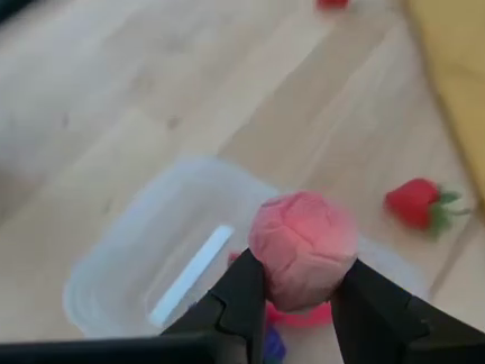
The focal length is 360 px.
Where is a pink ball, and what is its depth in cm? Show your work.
Location: (301, 234)
Edge pixels: (285, 196), (327, 299)
Size in pixels = sqrt((327 - 285)**2 + (299 - 196)**2) = 111 px
Real size ~ 2.8 cm
Depth = focal length * real size / size in pixels = 360 * 2.8 / 111 = 9.1 cm
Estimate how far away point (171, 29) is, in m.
0.368
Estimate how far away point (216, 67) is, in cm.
33.9
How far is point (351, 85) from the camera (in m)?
0.318
